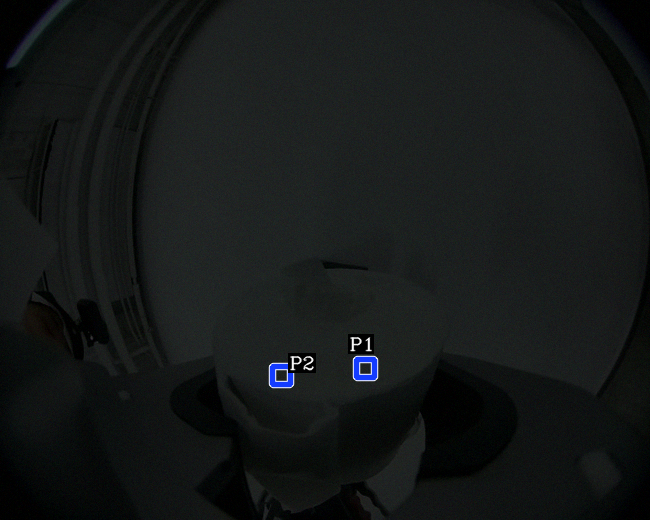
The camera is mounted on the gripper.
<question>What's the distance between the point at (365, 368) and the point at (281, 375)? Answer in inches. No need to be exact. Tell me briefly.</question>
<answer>1 inch</answer>
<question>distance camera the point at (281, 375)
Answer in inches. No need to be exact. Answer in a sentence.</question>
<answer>The camera is 2 inches from the point at (281, 375).</answer>
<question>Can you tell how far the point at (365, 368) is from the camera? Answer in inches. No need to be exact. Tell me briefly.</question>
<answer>Approximately 2 inches.</answer>
